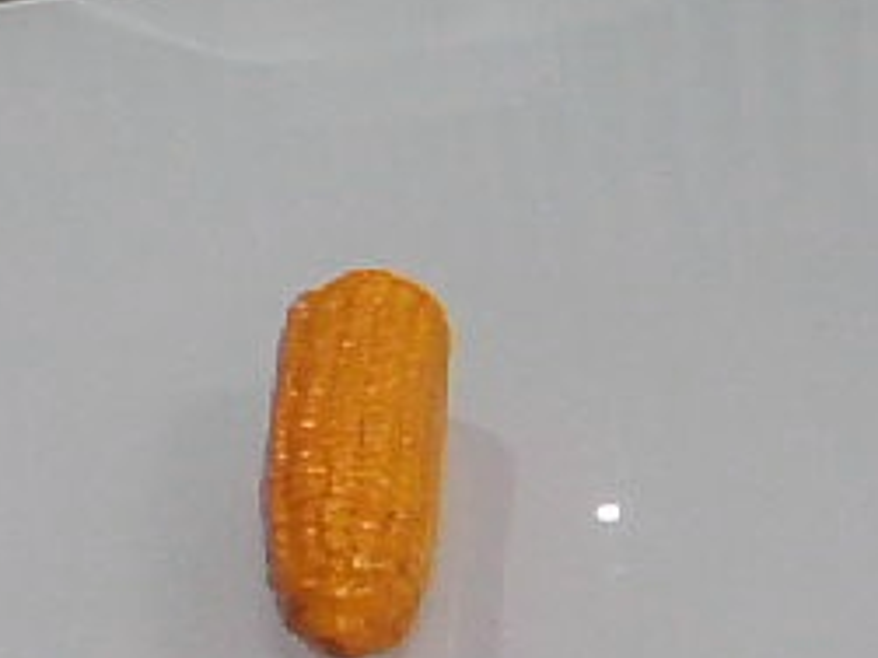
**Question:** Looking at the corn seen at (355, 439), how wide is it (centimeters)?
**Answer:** Around 4.1 centimeters, I'd say.

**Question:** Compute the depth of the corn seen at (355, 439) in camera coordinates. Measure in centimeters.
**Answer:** Somewhere near 40.0 centimeters.

